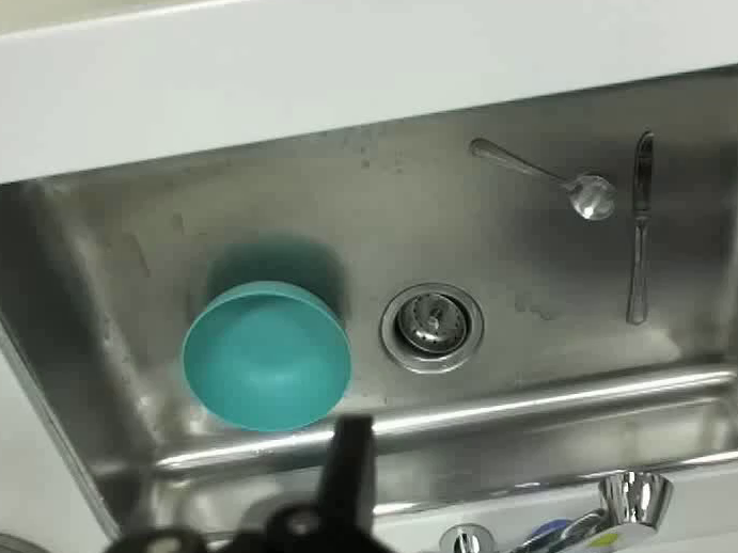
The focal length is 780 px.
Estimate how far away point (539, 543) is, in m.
0.818
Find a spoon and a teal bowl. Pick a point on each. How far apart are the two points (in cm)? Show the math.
Spoon: pixel (587, 190), depth: about 78.0 cm
Teal bowl: pixel (265, 345), depth: about 85.0 cm
Difference in the image plane: about 36.9 cm
Depth difference = 85.0 - 78.0 = 7.0 cm
Total distance = sqrt(difference in the image plane^2 + depth difference^2) = sqrt(36.9^2 + 7.0^2) = 37.6 cm
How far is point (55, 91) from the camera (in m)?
0.557
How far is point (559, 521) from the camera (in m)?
0.846
